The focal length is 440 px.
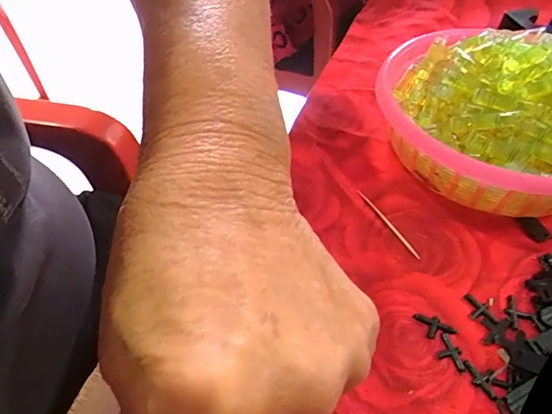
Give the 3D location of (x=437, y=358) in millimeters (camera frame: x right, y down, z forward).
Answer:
(82, 77, 221)

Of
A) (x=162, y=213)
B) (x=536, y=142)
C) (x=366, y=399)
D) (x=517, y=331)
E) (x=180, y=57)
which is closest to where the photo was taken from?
(x=162, y=213)

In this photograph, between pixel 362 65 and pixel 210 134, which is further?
pixel 362 65

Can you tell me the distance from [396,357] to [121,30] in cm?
179.6

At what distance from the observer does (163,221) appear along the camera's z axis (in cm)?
12.3

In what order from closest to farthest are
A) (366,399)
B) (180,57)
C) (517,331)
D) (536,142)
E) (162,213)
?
1. (162,213)
2. (180,57)
3. (366,399)
4. (517,331)
5. (536,142)

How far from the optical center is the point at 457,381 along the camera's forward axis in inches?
8.42

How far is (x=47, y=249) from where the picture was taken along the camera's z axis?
220 mm

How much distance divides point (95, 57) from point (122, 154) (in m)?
1.638

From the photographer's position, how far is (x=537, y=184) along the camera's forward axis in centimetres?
23.4

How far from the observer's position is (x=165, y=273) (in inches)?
4.52

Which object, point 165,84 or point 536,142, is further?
point 536,142

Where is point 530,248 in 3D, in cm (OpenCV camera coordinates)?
(15.5, 2.6, 26.6)

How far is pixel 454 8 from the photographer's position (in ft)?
1.525

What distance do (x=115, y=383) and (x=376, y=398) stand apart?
12.9cm

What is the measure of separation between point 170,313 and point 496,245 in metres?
0.224

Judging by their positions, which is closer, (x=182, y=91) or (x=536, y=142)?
(x=182, y=91)

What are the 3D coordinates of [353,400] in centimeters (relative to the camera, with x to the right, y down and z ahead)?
(3.7, 9.2, 20.5)

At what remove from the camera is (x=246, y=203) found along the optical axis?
0.130m

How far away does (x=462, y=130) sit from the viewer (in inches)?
11.30

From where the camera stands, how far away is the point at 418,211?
0.280 meters

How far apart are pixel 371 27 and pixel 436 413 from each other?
1.186 feet

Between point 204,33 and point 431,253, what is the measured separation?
18.4 centimetres
